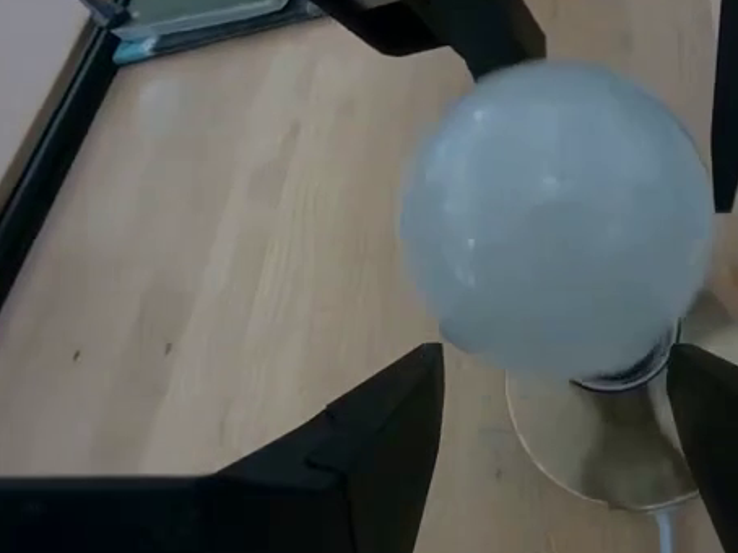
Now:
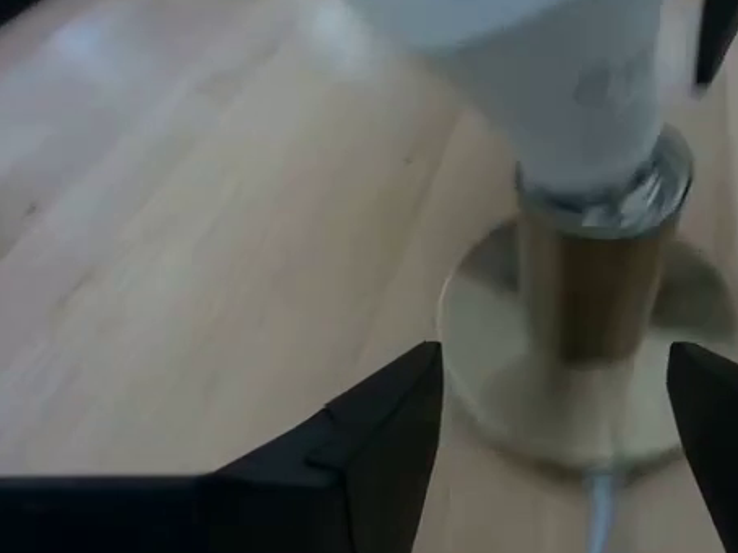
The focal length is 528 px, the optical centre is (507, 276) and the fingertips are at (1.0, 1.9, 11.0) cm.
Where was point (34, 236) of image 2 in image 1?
[180, 369]
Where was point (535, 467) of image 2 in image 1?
[607, 516]
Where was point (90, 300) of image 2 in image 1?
[239, 418]
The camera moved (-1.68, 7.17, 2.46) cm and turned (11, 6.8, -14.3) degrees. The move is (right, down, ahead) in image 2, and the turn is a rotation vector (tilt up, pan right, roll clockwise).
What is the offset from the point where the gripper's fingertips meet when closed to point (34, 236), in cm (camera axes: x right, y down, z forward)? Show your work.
Same point in image 1: (180, 369)
Lens distortion: small
Without the rotation = (180, 369) rotated by (-11, -6.8, 14.3) degrees = (41, 385)
Parallax in y = 385 − 236 = 149 px
Pixels from centre = 385 − 276 = 109 px
Depth = (focal length × move down − pixels from centre × move ahead) ÷ parallax = (528 × 7.17 − 109 × 2.46) ÷ 149 = (3785.76 − 268.14) ÷ 149 = 3517.62 ÷ 149 = 23.6 cm
Right of the camera ≈ -21.4 cm
Down from the camera ≈ -1.8 cm
Offset = (right, down, depth) − fingertips = (-21.4, -1.8, 23.6) − (1.0, 1.9, 11.0) = (-22.4, -3.7, 12.6) cm
Between the fingers? no
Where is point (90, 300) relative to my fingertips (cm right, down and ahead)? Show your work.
Same point in image 1: (239, 418)
Lens distortion: small
Without the rotation = (239, 418) rotated by (-11, -6.8, 14.3) degrees = (89, 457)
Parallax in y = 457 − 300 = 157 px
Pixels from centre = 457 − 276 = 181 px
Depth = (focal length × move down − pixels from centre × move ahead) ÷ parallax = (528 × 7.17 − 181 × 2.46) ÷ 157 = (3785.76 − 445.26) ÷ 157 = 3340.5 ÷ 157 = 21.3 cm
Right of the camera ≈ -17.1 cm
Down from the camera ≈ 1.0 cm
Offset = (right, down, depth) − fingertips = (-17.1, 1.0, 21.3) − (1.0, 1.9, 11.0) = (-18.1, -0.9, 10.3) cm
Between the fingers? no
